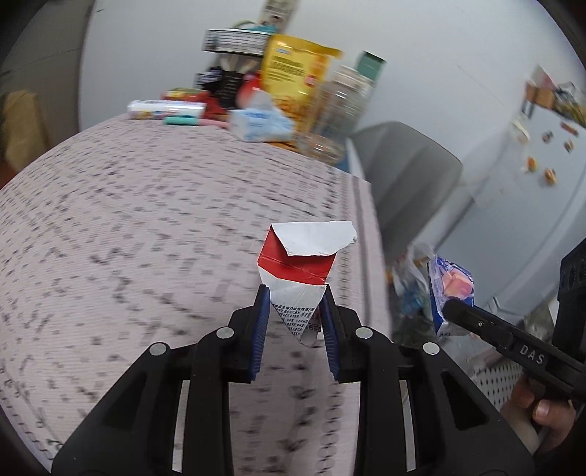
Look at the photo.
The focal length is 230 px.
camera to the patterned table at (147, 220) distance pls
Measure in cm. 21.7 centimeters
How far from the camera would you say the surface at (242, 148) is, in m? 0.416 meters
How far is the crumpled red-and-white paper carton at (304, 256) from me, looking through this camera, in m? 0.136 meters
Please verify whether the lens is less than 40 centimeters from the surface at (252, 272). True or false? true
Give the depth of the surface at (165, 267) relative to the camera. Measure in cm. 18.8 centimeters
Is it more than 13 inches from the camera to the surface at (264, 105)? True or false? true
